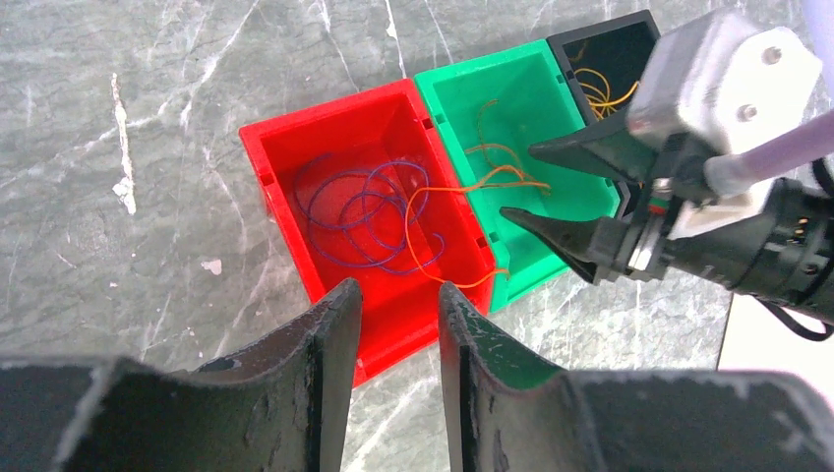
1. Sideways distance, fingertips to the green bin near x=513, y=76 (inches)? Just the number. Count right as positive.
3.3
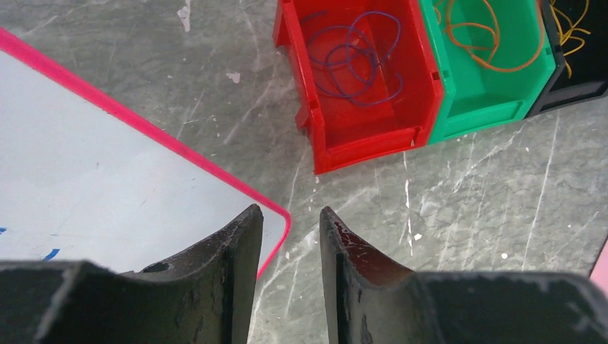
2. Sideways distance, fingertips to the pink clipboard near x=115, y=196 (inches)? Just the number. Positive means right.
-3.2
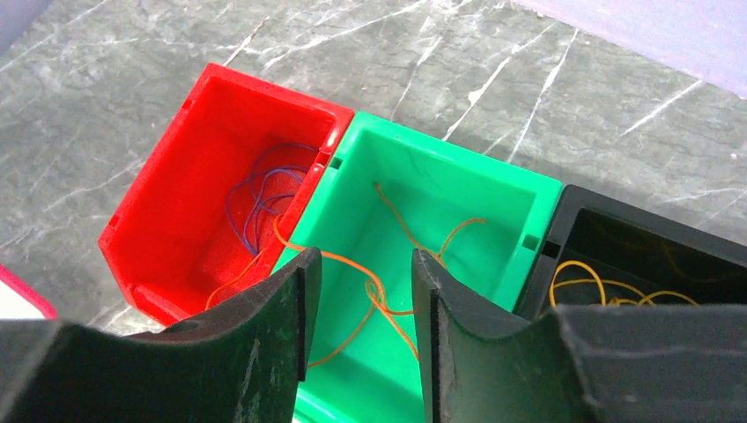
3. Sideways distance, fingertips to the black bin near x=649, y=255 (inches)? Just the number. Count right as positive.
5.7
